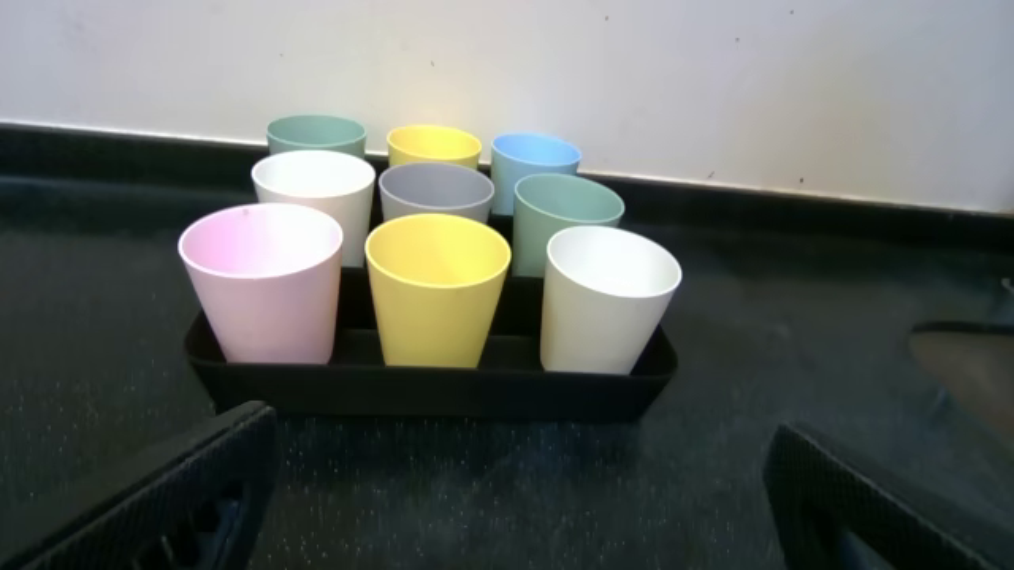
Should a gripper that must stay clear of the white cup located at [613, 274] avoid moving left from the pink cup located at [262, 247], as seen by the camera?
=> no
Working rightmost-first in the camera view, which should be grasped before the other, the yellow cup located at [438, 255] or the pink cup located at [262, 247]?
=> the yellow cup
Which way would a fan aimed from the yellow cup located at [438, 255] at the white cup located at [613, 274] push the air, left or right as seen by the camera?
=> right
